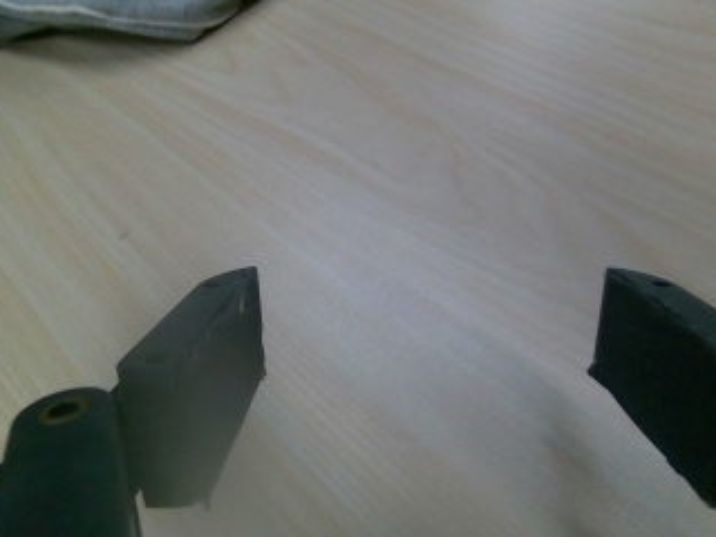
<question>Depth reading at the spot at pixel <381, 43>?</question>
<answer>22.1 cm</answer>
<question>Need depth of the spot at pixel <151, 428> from the camera.</question>
<answer>6.8 cm</answer>
<question>farther from camera: the spot at pixel <128, 285> than the spot at pixel <240, 316>? (yes/no)</question>
<answer>yes</answer>
<question>How far is the spot at pixel <307, 218> away from the spot at pixel <128, 285>?</question>
<answer>7.1 cm</answer>
